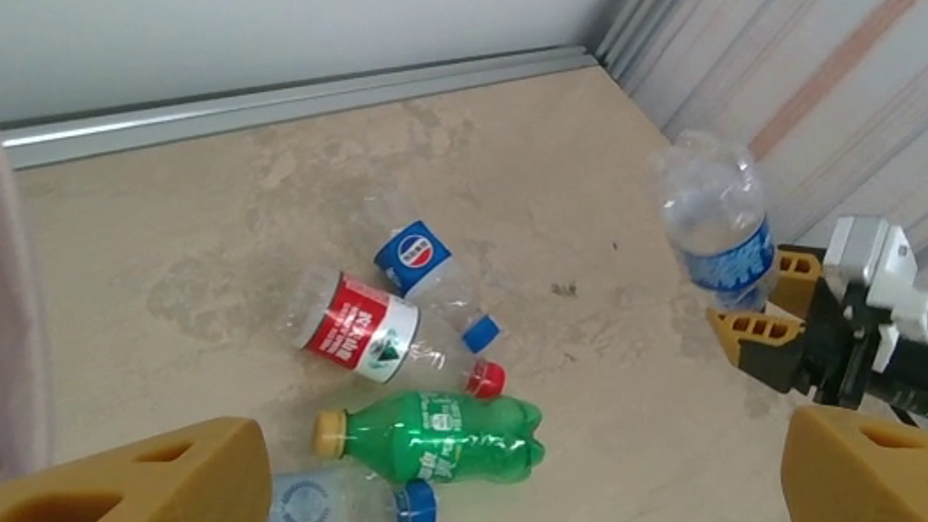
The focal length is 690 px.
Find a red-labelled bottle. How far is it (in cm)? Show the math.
Location: (346, 321)
Opposite edges: (293, 298), (502, 391)
Size in the image = sqrt((502 - 293)^2 + (391 - 298)^2) = 229 px
True size ≈ 17.4 cm
Distance from the camera = focal length * true size / size in the image = 690 * 17.4 / 229 = 52.4 cm
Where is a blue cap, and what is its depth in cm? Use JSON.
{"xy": [417, 519], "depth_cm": 43.9}
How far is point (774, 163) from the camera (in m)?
0.902
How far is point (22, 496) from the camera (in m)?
0.070
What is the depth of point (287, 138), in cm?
65.0
